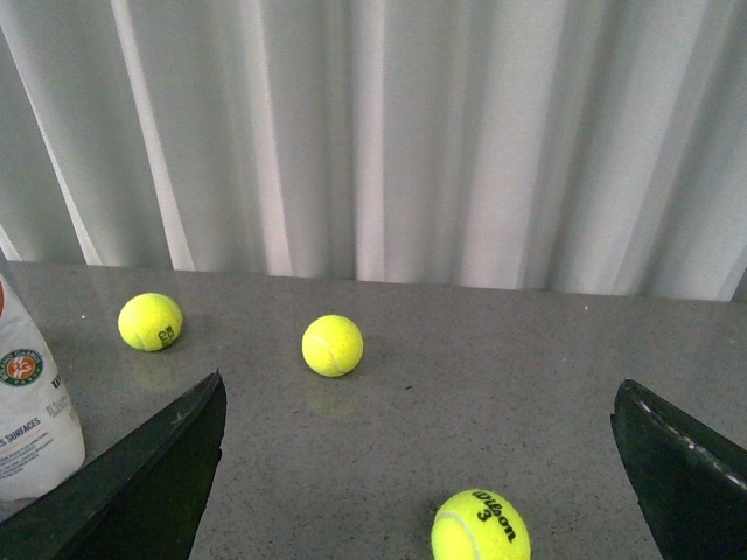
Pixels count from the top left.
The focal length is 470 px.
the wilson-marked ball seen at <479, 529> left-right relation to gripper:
right
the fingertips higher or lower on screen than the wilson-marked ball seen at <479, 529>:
higher
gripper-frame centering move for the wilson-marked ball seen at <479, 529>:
right by 0.060 meters, down by 0.219 meters
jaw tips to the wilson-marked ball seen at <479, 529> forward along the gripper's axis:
0.106 meters
